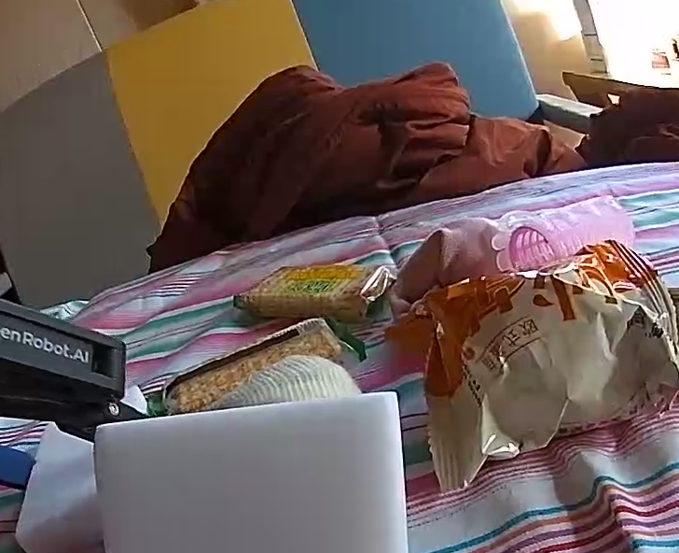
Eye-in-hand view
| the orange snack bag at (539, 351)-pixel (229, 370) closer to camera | The orange snack bag at (539, 351). |
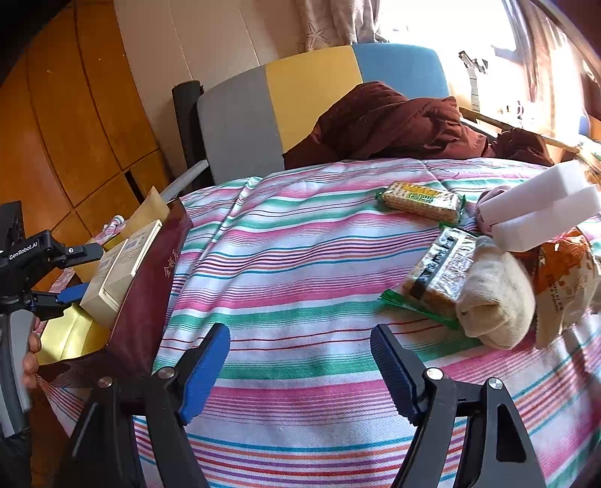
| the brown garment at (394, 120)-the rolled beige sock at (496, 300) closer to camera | The rolled beige sock. |
